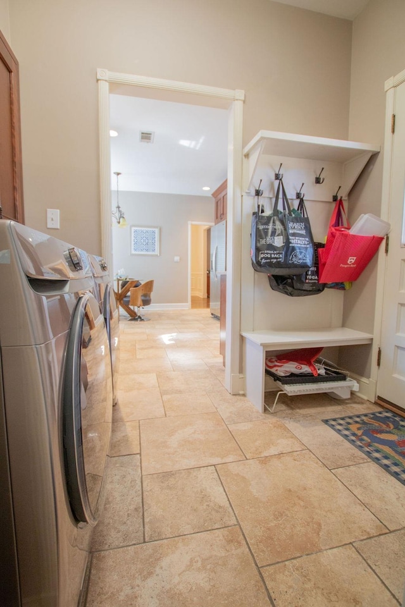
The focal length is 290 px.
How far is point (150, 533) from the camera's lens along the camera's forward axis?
103cm

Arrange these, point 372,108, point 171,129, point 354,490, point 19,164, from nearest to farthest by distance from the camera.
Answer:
1. point 354,490
2. point 19,164
3. point 372,108
4. point 171,129

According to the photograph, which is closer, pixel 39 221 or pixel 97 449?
pixel 97 449

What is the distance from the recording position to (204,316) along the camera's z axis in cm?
582

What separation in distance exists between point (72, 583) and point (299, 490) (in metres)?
0.97

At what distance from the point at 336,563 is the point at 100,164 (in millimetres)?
2226

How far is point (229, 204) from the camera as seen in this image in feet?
7.03

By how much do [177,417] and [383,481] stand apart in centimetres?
112

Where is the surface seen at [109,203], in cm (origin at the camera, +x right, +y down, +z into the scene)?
(-61, -65, 190)

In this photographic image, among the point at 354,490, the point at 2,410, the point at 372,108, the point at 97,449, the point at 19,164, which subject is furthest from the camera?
the point at 372,108

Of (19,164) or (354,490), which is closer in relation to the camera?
(354,490)

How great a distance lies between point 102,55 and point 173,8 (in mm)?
590

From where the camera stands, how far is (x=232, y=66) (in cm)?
203

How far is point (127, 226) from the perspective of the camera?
643cm

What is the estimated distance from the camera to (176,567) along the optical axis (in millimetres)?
909

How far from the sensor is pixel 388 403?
6.42 feet

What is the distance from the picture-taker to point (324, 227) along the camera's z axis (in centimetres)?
222

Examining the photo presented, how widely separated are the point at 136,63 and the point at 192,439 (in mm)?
2346

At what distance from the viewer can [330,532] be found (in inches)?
40.8

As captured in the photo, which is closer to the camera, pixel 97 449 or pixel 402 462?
pixel 97 449

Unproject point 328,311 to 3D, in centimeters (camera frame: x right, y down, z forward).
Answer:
(101, 6, 234)

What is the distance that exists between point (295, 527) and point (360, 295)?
5.45 feet

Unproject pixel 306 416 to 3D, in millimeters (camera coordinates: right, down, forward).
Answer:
(677, 735, 1886)
